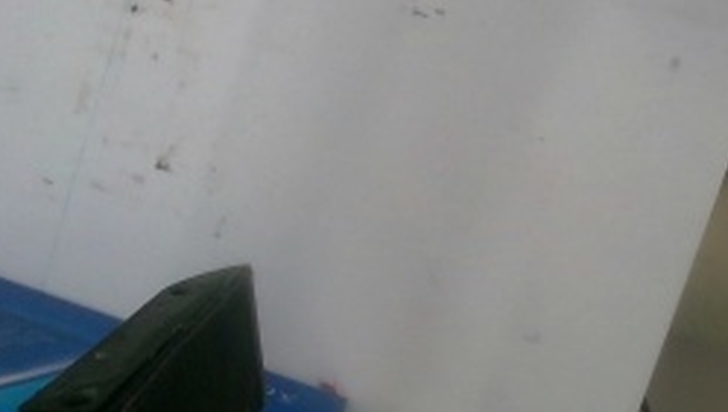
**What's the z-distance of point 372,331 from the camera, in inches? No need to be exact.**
12 inches.

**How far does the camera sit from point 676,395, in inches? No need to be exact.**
33 inches.

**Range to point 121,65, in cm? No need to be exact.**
33 centimetres.

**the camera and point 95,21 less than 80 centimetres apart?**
Yes.

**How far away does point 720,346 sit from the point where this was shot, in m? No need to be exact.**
0.41 metres.

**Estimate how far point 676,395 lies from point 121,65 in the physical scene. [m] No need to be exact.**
0.84 metres.

